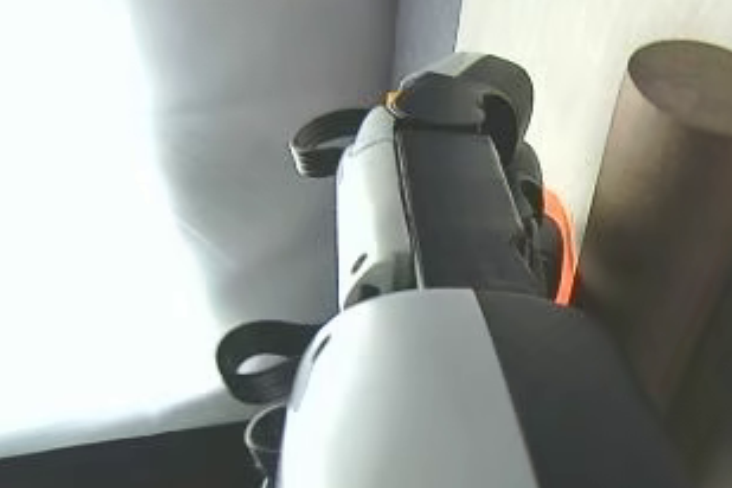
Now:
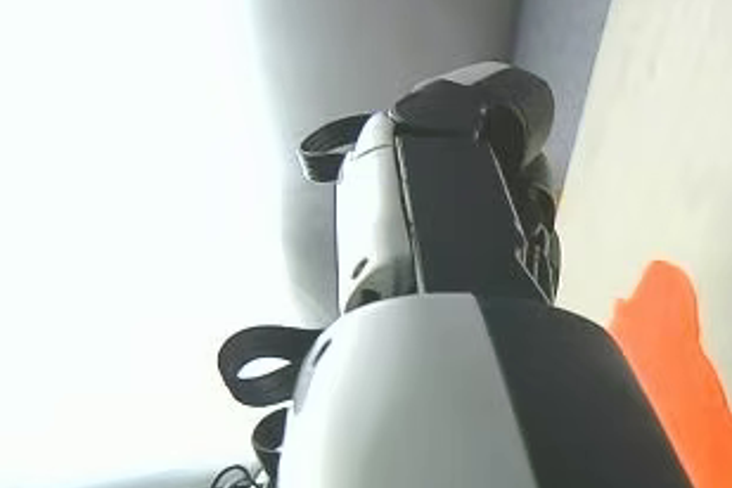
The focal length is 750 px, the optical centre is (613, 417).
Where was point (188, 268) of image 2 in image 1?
[62, 202]
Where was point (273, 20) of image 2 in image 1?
out of view
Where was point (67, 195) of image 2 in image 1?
out of view
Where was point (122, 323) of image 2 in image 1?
out of view
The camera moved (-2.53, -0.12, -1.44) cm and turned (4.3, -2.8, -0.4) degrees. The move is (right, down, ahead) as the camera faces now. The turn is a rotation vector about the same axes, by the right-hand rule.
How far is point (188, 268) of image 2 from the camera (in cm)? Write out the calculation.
Same point in image 1: (62, 202)
Lens distortion: too large to triangulate
Estimated depth ≈ 38.1 cm
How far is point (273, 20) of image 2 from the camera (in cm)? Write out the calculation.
Same point in image 1: out of view, so can't triangulate
Estimated depth ≈ 29.8 cm
